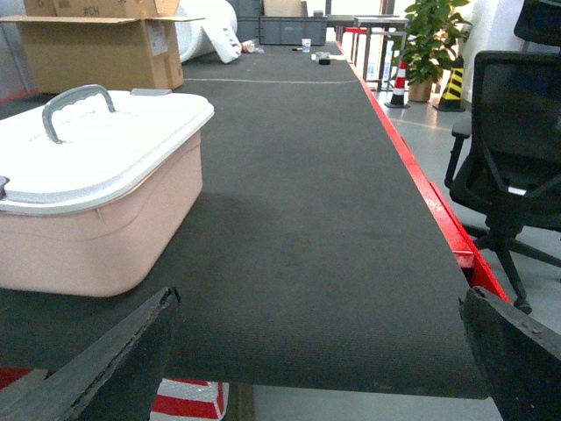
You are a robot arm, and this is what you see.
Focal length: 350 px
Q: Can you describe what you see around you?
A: A long dark work surface with red edging stretches away from you, with a pale pink container on its left side and a cardboard box behind it. A black office chair stands on the right, and there are a leafy plant and striped safety cones farther back. Dark gripper fingers show at the bottom left and right of the view.
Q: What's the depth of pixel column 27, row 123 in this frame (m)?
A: Around 0.439 metres.
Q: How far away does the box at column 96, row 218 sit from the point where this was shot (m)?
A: Around 0.320 metres.
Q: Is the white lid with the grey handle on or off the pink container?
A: It's on the container.
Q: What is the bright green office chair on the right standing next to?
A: The office chair is black, not green; it's beside the table.
